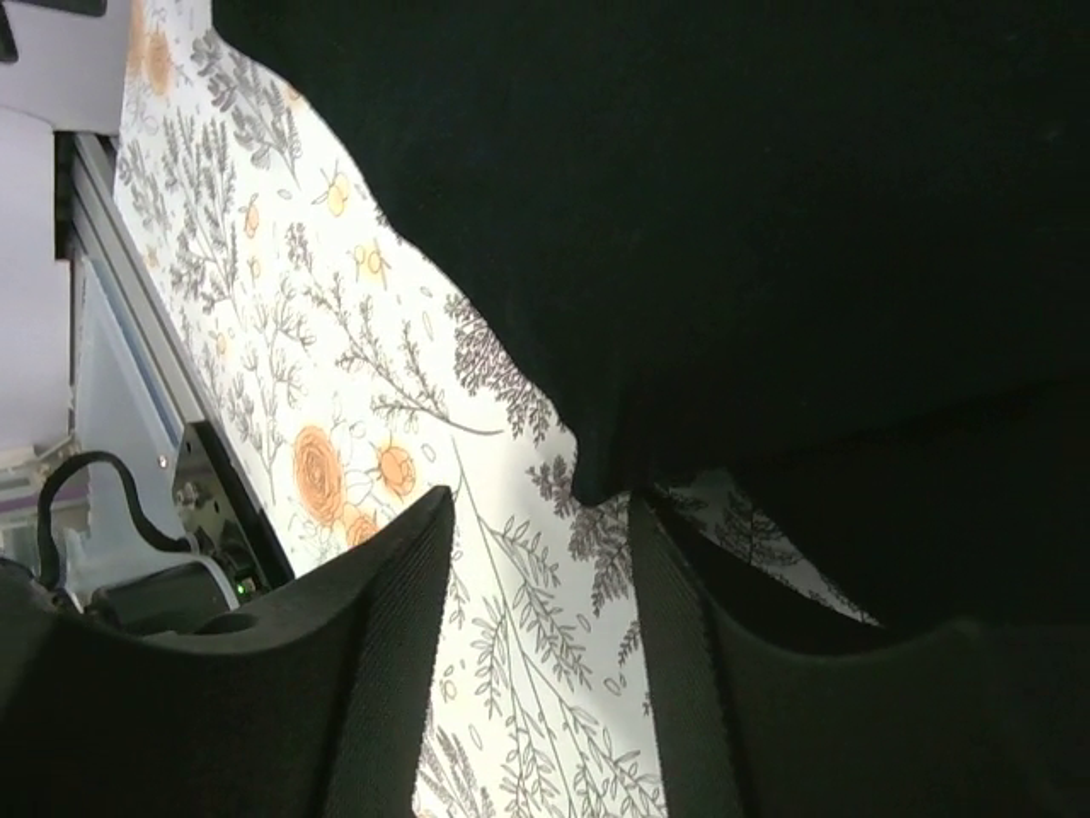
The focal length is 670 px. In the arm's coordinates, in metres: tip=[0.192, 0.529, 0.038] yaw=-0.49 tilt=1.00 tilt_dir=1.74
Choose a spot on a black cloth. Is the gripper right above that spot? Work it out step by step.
Black cloth: at (767, 234)
Spot straight below the gripper: (576, 492)
Offset right in the picture ≈ 0.050 m
Offset up in the picture ≈ 0.054 m
Picture right, in the arm's axes = (cos(yaw), sin(yaw)) = (cos(-0.49), sin(-0.49)) = (0.882, -0.471)
Picture up, in the arm's axes = (-sin(yaw), cos(yaw)) = (0.471, 0.882)
Move = offset right * picture right + offset up * picture up = 0.050 * (0.882, -0.471) + 0.054 * (0.471, 0.882) = (0.070, 0.024) m
Goal = tip + move = (0.192, 0.529) + (0.070, 0.024) = (0.262, 0.553) m
Distance to move = sqrt(0.070^2 + 0.024^2) = 0.074 m
Lined up (within 0.02 m)? 0.074 >= 0.02, so no
